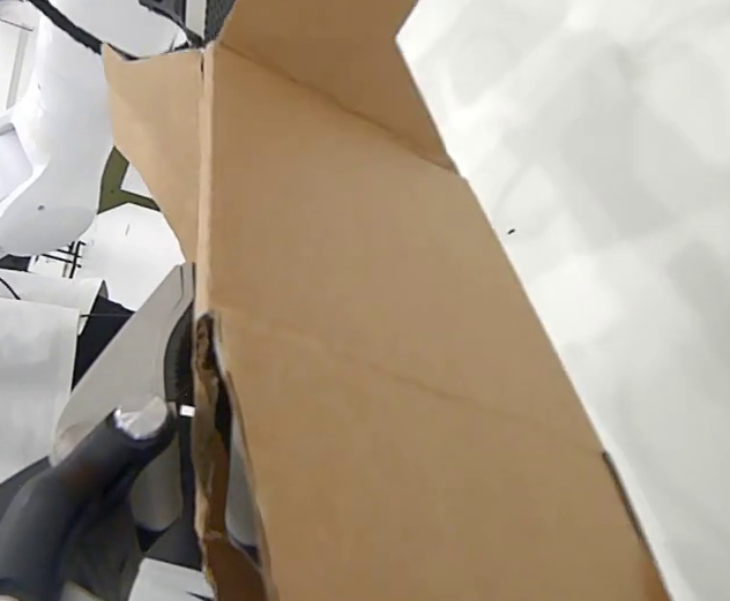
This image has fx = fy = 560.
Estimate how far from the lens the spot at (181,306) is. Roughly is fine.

From the viewpoint of this photo, the spot at (181,306) is 4 inches away.

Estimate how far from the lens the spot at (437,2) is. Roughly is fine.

From the viewpoint of this photo, the spot at (437,2) is 18 inches away.

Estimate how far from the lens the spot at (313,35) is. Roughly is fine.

From the viewpoint of this photo, the spot at (313,35) is 5 inches away.

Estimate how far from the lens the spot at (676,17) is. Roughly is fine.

From the viewpoint of this photo, the spot at (676,17) is 11 inches away.

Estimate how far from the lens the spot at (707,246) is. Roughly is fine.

From the viewpoint of this photo, the spot at (707,246) is 10 inches away.

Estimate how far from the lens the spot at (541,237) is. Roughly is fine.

From the viewpoint of this photo, the spot at (541,237) is 13 inches away.

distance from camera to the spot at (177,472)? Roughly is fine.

From the lens, the spot at (177,472) is about 3 inches away.

